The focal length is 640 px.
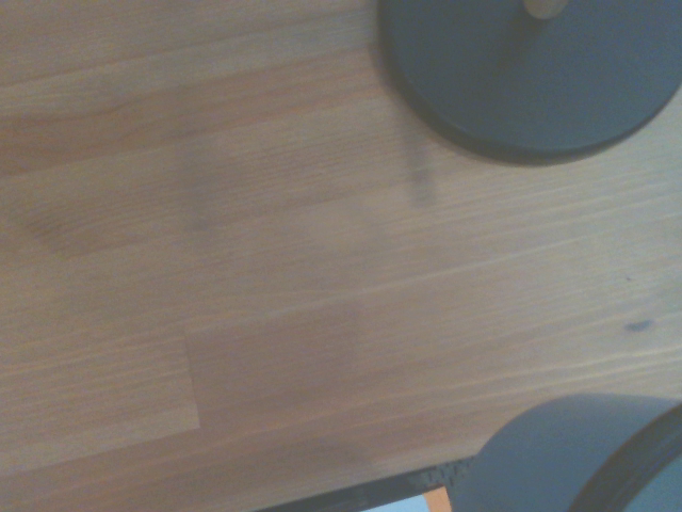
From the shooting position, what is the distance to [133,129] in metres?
0.314

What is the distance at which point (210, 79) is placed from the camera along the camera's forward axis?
0.318 meters

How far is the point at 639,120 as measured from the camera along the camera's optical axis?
302mm

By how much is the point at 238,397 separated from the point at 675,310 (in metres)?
0.207

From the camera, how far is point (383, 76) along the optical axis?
1.049 ft

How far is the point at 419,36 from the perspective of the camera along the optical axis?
1.008ft

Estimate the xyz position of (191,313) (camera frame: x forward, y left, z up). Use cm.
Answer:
(30.0, 6.8, -2.3)

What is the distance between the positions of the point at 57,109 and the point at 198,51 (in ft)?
0.242

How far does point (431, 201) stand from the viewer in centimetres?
31.1

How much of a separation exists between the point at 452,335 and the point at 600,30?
6.34 inches

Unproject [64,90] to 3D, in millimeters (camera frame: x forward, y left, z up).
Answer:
(316, 133, 84)

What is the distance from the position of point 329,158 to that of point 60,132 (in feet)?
0.427

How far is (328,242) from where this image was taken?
30.7 centimetres

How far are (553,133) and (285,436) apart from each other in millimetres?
186

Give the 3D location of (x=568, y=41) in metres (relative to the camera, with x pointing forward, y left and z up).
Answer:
(0.308, -0.109, 0.105)

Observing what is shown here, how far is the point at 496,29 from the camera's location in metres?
0.308

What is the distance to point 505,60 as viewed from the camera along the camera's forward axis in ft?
1.005

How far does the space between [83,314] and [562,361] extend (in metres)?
0.222
